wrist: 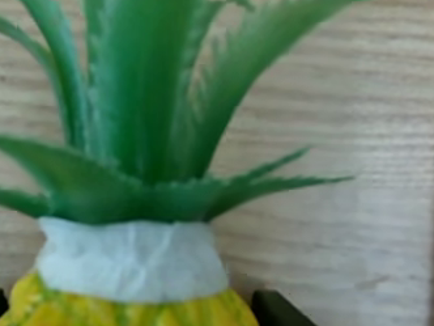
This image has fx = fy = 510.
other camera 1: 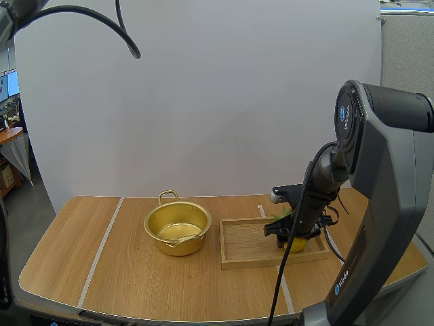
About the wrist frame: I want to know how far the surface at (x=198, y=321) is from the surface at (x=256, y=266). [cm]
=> 4.6 cm
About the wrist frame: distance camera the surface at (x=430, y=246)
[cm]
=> 12.8 cm
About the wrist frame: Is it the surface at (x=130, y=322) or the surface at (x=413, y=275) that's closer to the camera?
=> the surface at (x=130, y=322)
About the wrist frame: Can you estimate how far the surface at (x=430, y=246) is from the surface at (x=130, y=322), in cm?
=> 8.3 cm
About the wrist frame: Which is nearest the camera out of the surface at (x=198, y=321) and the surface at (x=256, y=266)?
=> the surface at (x=198, y=321)
